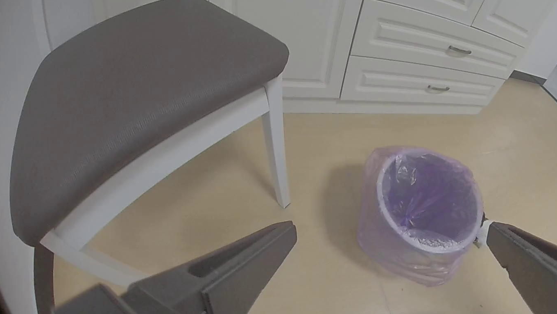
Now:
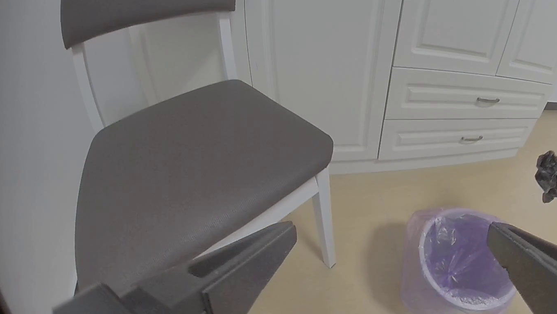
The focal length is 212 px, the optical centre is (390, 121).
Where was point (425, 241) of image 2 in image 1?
[383, 178]
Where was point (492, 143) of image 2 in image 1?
[458, 97]
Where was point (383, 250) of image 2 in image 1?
[340, 192]
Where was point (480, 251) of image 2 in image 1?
[439, 195]
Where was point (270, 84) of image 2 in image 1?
[229, 5]
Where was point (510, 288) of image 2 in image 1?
[470, 233]
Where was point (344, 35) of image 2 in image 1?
out of view
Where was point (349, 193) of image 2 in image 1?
[307, 132]
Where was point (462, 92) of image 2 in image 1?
[434, 37]
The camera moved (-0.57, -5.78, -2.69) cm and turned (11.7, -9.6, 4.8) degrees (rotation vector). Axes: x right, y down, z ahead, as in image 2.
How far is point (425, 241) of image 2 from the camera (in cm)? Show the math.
In image 1: (383, 178)
Lens distortion: too large to triangulate
Depth by eye ≈ 40.0 cm
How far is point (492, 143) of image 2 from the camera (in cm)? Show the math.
In image 1: (458, 97)
Lens distortion: too large to triangulate
Depth by eye ≈ 93.9 cm
